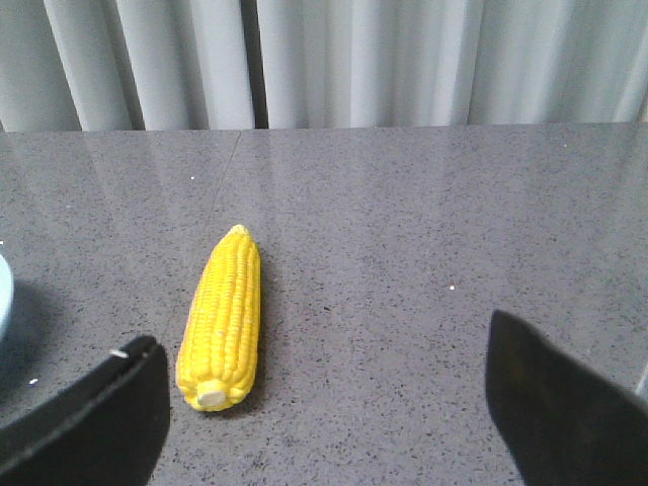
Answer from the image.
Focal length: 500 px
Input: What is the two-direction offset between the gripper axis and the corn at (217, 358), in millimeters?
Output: It's 66 millimetres left and 105 millimetres down.
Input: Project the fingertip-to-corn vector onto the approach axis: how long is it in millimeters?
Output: Around 154 millimetres to go.
